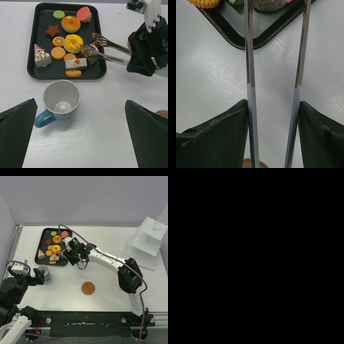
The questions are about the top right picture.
Which of point [250, 114] and point [311, 89] is the camera farther from? Answer in a sentence.
Answer: Point [311, 89] is the more distant one.
what depth is point [286, 125] at
Answer in a sentence.
Answer: The camera is 250 mm from point [286, 125].
If I'm looking through this camera, how far away is point [262, 150]? Tell me briefly.
Answer: Maybe 262 mm.
Distance of point [189, 9] from the lens? Tell me briefly.
Answer: Estimated at 223 mm.
camera to point [200, 53] distance pls
Tell me briefly.
Answer: 235 mm or so.
Quick one: depth of point [271, 93]? Answer in a sentence.
Answer: I'd estimate 240 mm.
Judging from the image, how far is point [311, 89] from point [200, 53]? Answer in a sentence.
Answer: I get 179 mm.
